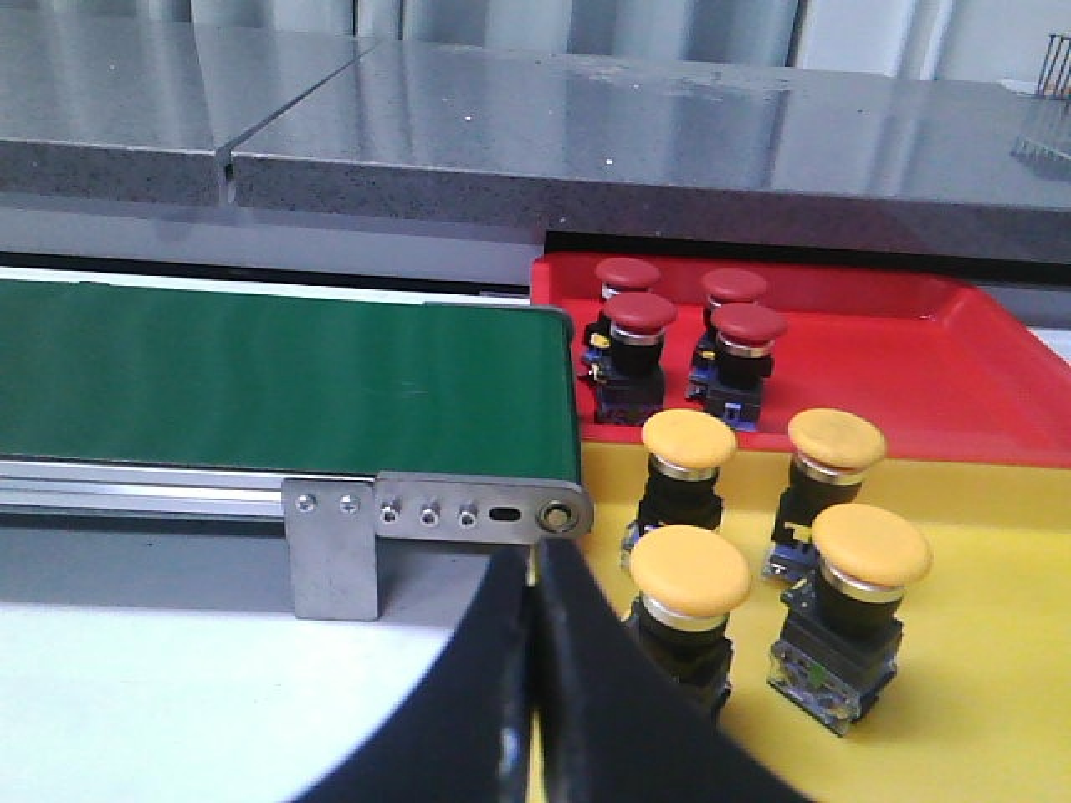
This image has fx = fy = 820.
- How wide should I open the fingers to get around the yellow button at column 686, row 567?
[A] 0.9 centimeters [B] 3.6 centimeters [C] 6.9 centimeters [D] 1.8 centimeters
- B
- How far away does the red button at column 645, row 313 sit from the point where this was shot?
[A] 23.1 centimeters [B] 42.0 centimeters [C] 12.7 centimeters
- B
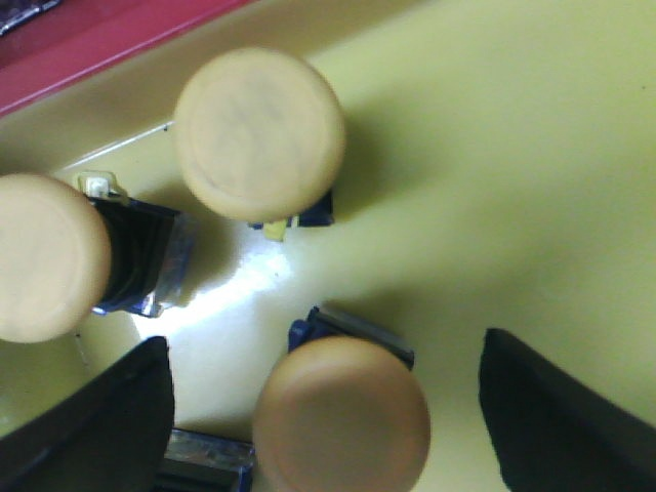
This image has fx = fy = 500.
- How far away does the yellow button at column 258, row 128 sit from the point where this was shot?
[A] 5.8 centimeters [B] 43.2 centimeters [C] 22.1 centimeters [D] 11.3 centimeters
- D
